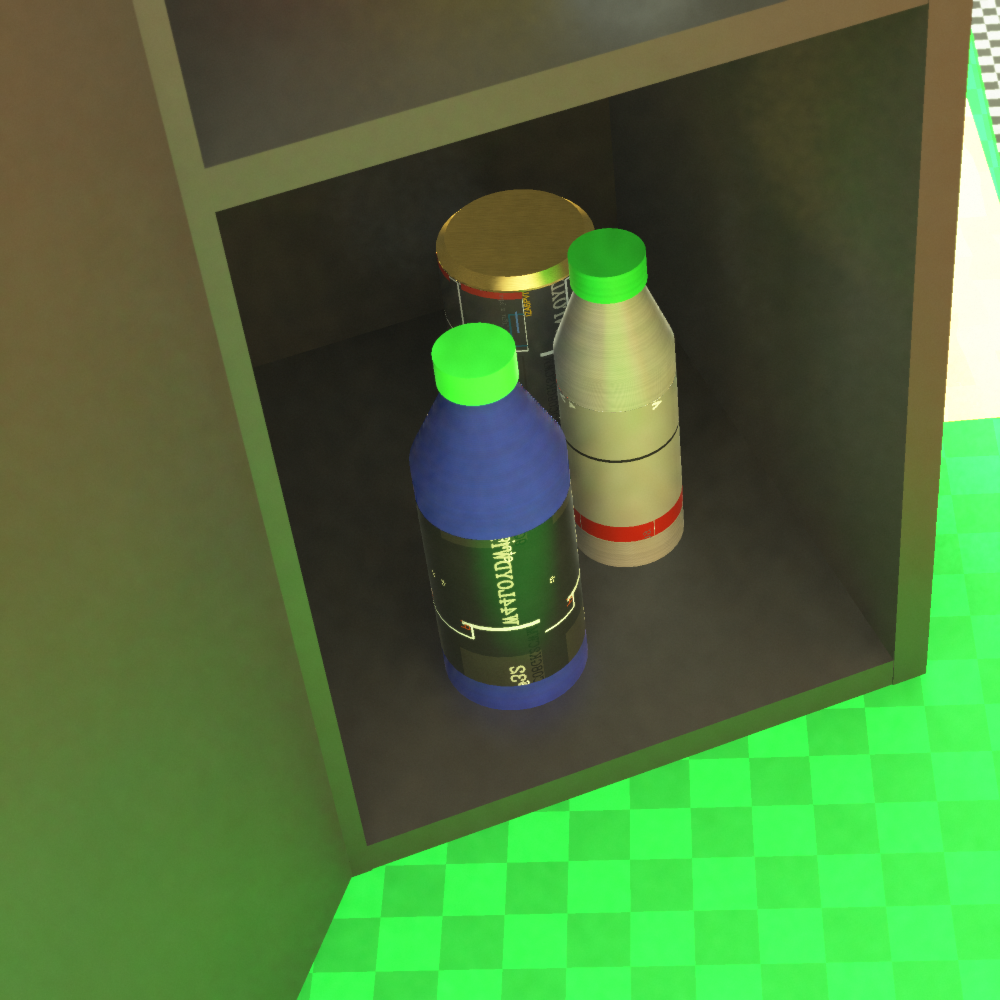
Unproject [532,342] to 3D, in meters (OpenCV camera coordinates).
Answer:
(0.013, -0.065, 0.865)

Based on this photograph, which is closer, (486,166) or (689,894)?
(689,894)

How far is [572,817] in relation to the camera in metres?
0.82

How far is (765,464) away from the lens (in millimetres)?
924

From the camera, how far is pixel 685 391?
0.97 m

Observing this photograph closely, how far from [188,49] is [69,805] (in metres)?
0.22

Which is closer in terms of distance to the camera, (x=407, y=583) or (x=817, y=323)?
(x=817, y=323)

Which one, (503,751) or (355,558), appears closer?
(503,751)

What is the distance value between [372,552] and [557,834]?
16.4 cm

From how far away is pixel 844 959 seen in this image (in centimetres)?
76.7

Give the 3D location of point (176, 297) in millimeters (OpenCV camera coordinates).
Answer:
(-90, -57, 590)

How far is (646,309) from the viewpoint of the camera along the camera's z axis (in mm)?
816

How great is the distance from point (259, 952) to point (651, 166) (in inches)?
15.95

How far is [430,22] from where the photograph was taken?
0.62 meters

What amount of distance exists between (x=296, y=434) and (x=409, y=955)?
0.28 meters

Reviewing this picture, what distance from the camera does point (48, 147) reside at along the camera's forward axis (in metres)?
0.51

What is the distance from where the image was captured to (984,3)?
2428 millimetres
